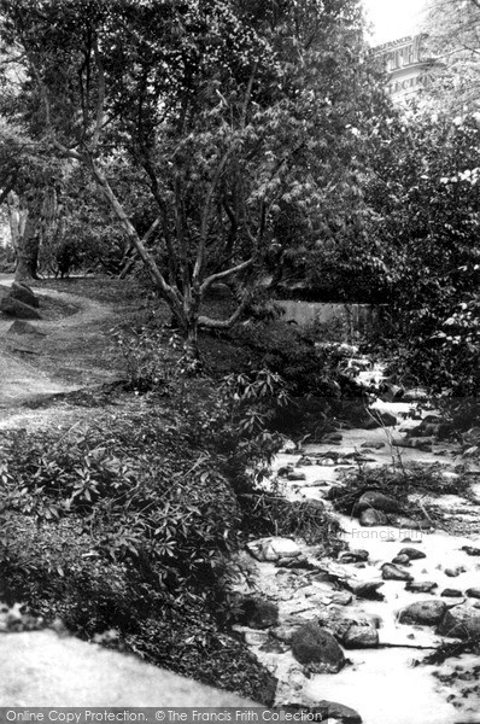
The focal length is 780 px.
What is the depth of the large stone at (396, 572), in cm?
515.6
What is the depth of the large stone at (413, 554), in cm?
554.3
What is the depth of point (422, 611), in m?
4.551
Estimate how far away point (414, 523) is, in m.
6.262
